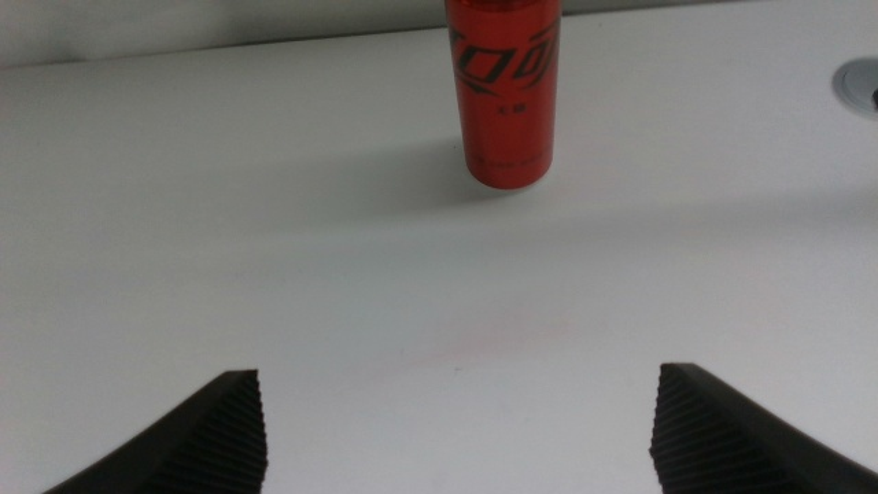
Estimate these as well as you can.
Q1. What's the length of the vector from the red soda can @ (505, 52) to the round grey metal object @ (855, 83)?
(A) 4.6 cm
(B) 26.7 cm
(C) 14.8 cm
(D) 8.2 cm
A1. (B)

